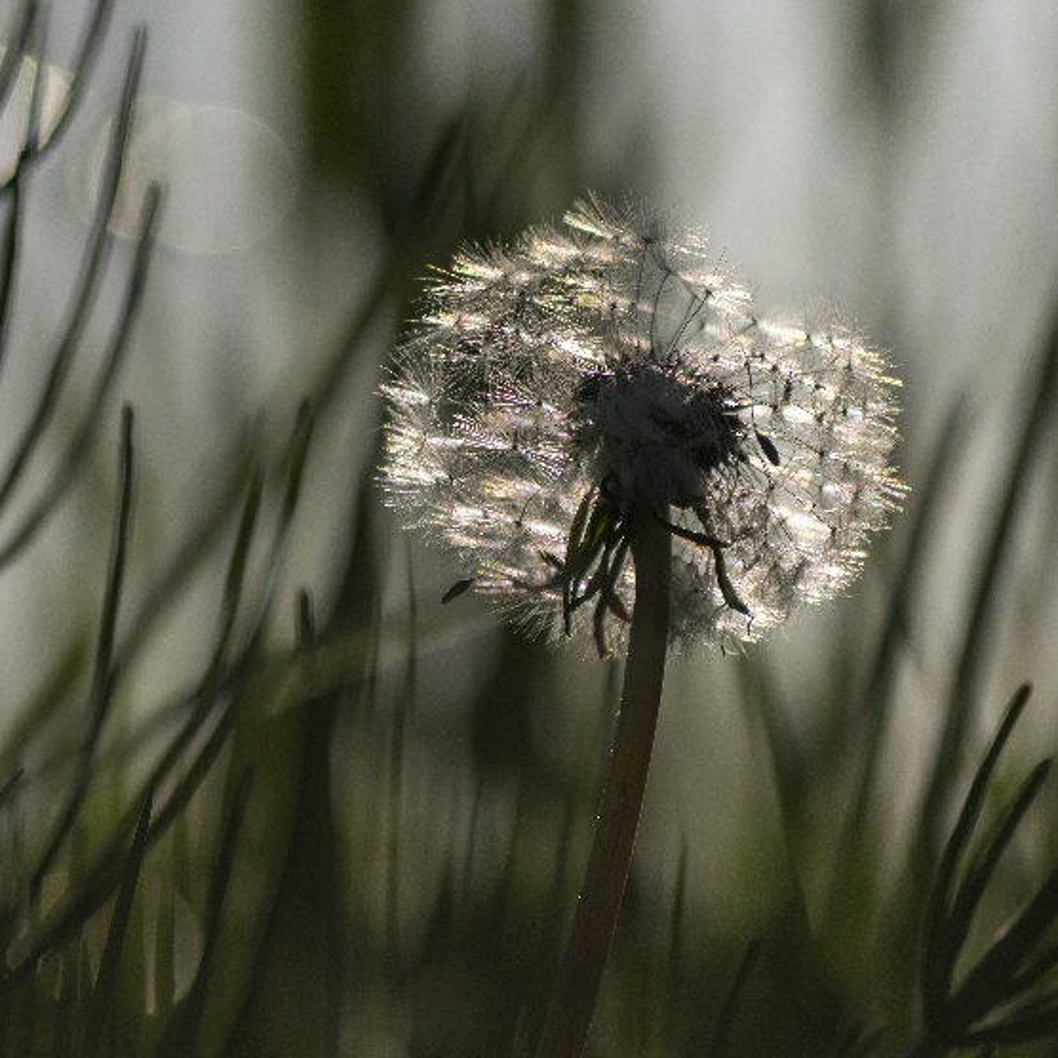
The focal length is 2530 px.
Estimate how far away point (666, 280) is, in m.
0.219
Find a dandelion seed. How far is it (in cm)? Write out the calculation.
Pixel: (634, 431)
Endpoints: (394, 366), (893, 507)
Span in pixels = √((893 - 394)² + (507 - 366)²) = 519 px
Real span ≈ 4.4 cm
Depth = focal length · real span / span in pixels = 2530 · 4.4 / 519 = 21.4 cm
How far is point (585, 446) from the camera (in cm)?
20.2
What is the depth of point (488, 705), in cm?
27.5
